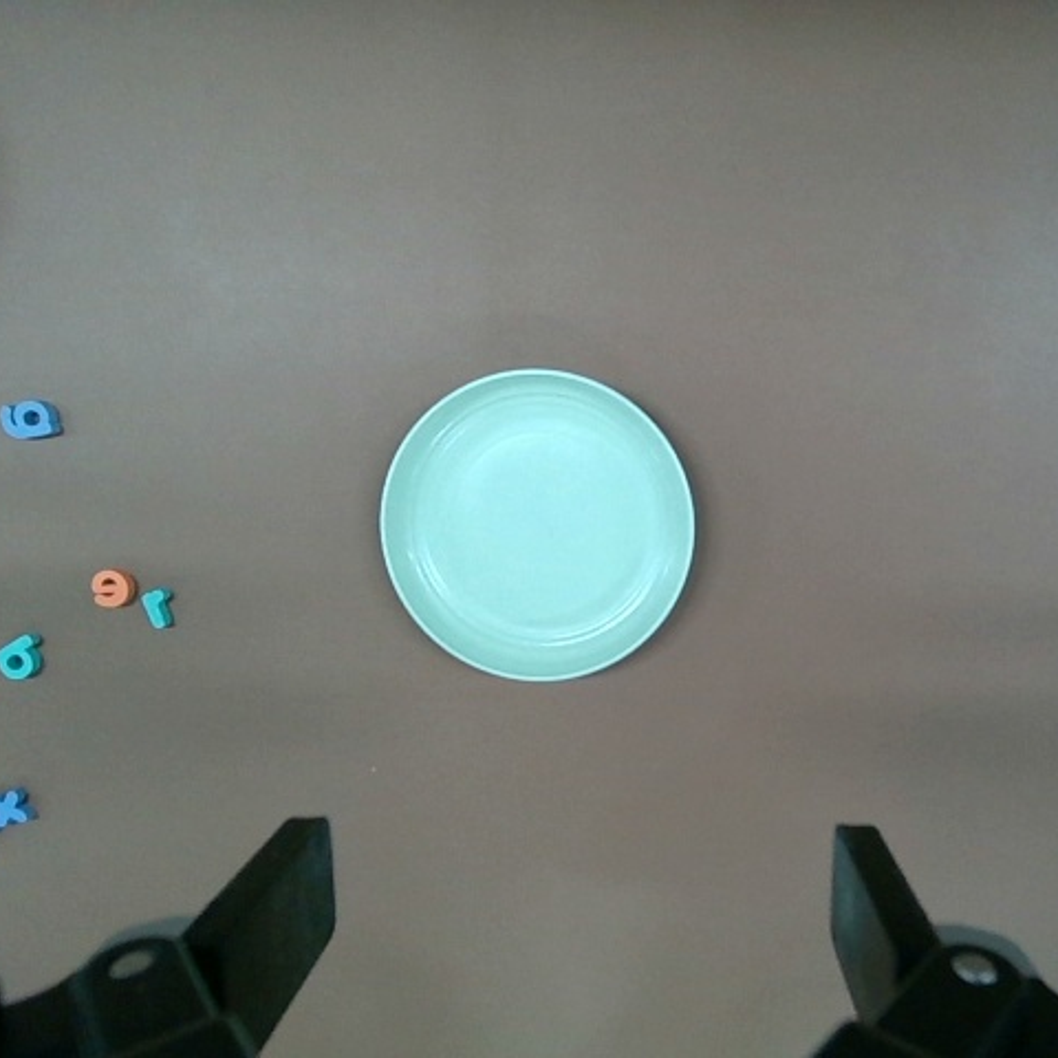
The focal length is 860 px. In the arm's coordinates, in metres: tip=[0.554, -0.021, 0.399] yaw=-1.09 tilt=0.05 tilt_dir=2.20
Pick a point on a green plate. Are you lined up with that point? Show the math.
Green plate: at (536, 497)
Going straight down, the gripper lands at: (652, 550)
Error right in the picture: about -0.075 m
Error up in the picture: about 0.035 m
Picture right, in the arm's axes = (cos(yaw), sin(yaw)) = (cos(-1.09), sin(-1.09)) = (0.462, -0.887)
Picture up, in the arm's axes = (-sin(yaw), cos(yaw)) = (0.887, 0.462)
Move = error right * picture right + error up * picture up = -0.075 * (0.462, -0.887) + 0.035 * (0.887, 0.462) = (-0.004, 0.083) m
Goal = tip + move = (0.554, -0.021) + (-0.004, 0.083) = (0.550, 0.062) m
Length of the move = sqrt((-0.004)^2 + 0.083^2) = 0.083 m
Lined up (within 0.02 m)? 0.083 >= 0.02, so no
